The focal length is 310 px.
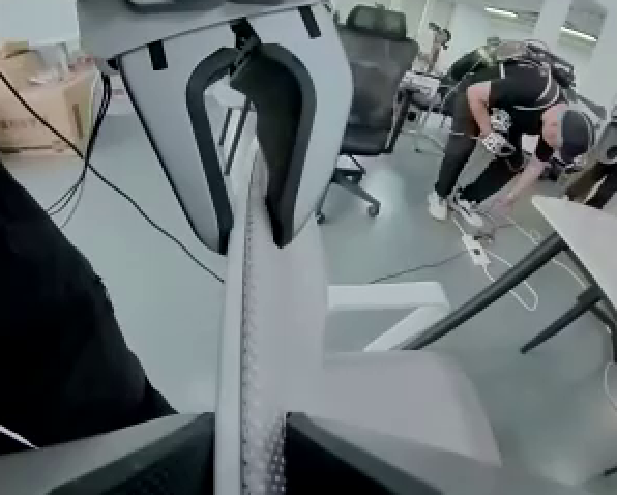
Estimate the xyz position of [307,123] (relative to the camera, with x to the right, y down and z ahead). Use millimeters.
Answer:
(0, -58, 142)

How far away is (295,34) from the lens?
0.422ft

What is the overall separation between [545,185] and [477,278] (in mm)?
2566

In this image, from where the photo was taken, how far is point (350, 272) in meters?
1.519

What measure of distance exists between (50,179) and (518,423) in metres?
2.802

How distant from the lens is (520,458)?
0.944 meters

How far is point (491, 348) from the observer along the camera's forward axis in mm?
1311

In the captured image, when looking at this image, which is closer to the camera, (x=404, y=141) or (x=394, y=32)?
(x=394, y=32)

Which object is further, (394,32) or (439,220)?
(439,220)

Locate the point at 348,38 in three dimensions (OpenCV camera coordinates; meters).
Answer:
(0.267, -1.233, 1.691)

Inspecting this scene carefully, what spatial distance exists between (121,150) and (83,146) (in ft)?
0.916

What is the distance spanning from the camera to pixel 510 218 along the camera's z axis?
2.353 metres

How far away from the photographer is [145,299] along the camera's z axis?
46.03 inches

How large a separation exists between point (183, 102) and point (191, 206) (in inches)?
1.77

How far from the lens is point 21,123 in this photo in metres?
1.550

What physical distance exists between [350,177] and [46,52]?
2.477 meters

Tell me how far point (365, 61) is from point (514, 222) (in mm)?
1675

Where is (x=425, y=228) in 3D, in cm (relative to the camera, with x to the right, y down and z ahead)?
(73.2, -11.9, 194.1)

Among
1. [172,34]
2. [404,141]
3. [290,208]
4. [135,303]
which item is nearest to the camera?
[172,34]

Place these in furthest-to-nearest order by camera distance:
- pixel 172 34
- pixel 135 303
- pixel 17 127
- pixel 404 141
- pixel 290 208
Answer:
pixel 404 141 > pixel 17 127 > pixel 135 303 > pixel 290 208 > pixel 172 34

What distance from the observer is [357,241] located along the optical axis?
5.547 ft

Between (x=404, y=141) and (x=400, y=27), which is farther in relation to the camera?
(x=404, y=141)

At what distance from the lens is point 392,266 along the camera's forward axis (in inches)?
63.71
